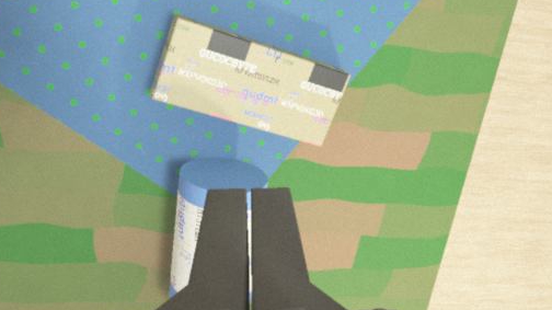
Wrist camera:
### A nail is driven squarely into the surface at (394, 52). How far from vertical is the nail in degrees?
0

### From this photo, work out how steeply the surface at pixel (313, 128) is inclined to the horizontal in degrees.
0

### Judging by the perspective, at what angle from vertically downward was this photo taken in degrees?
27

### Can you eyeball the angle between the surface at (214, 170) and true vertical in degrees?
0

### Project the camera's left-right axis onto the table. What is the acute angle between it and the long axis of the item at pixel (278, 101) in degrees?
21

